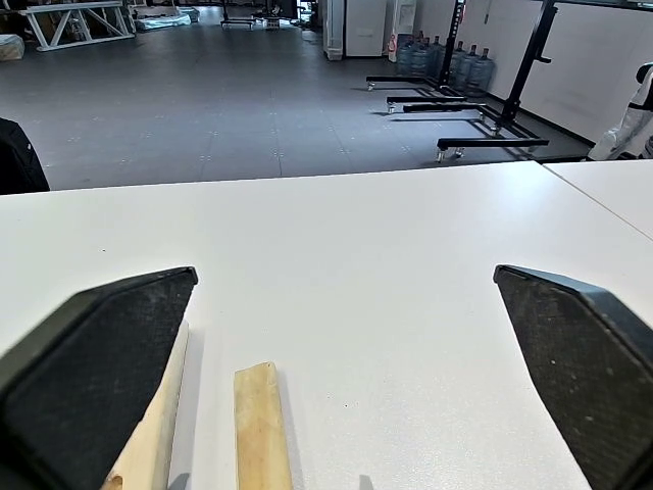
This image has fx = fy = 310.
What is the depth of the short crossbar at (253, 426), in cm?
17.4
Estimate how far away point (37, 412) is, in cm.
4.9
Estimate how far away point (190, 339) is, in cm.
22.6
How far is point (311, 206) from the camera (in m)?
0.365
